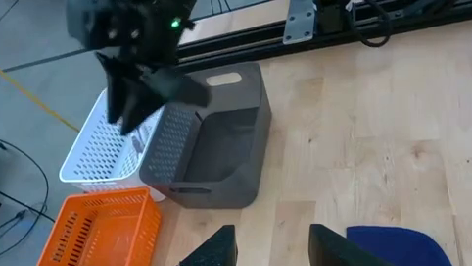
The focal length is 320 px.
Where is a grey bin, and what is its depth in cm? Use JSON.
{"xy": [204, 158], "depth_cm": 48.1}
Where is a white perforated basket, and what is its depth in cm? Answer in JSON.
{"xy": [99, 168], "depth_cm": 51.1}
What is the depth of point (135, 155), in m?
0.539
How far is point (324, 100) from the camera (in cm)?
45.7
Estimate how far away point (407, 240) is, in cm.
31.9
